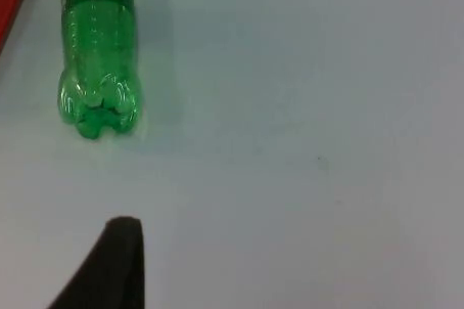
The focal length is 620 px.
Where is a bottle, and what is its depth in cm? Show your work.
Pixel: (99, 96)
Edges: (61, 25), (135, 25)
Span in the image = 135 - 61 = 74 px
Physical span ≈ 5.8 cm
Distance from the camera = focal length * physical span / span in the image = 620 * 5.8 / 74 = 48.6 cm
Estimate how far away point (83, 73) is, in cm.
46.8
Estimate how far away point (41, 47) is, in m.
0.542
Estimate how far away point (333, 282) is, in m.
0.395
